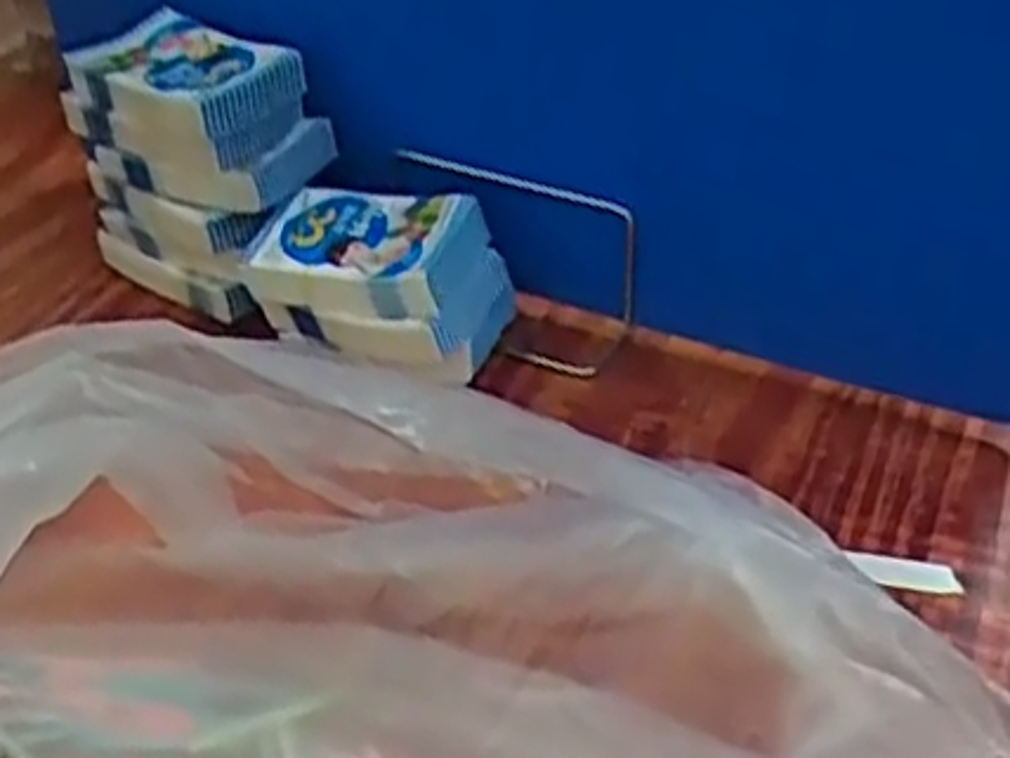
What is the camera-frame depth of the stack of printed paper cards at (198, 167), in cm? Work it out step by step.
Edges: (198, 20), (198, 314)
Real size across the view ~ 16.0 cm
Apparent size = 314 - 20 = 294 px
Focal length ~ 1320 px
Depth = focal length * real size / apparent size = 1320 * 16.0 / 294 = 71.8 cm
